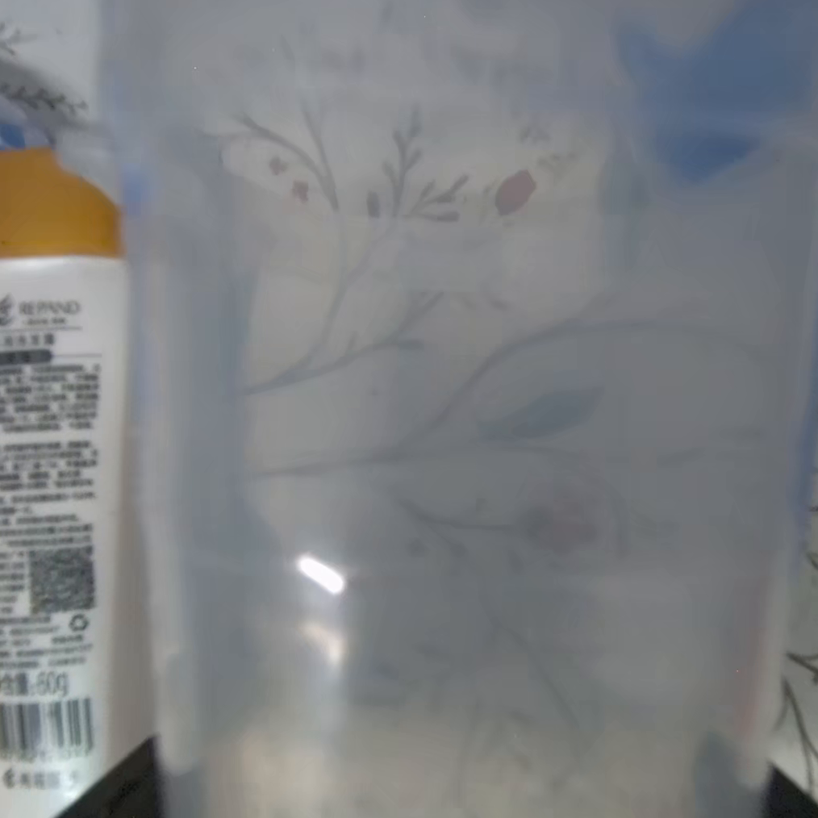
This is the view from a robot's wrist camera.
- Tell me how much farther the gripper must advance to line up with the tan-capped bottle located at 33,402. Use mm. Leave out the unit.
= 43
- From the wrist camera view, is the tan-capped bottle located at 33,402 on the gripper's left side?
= yes
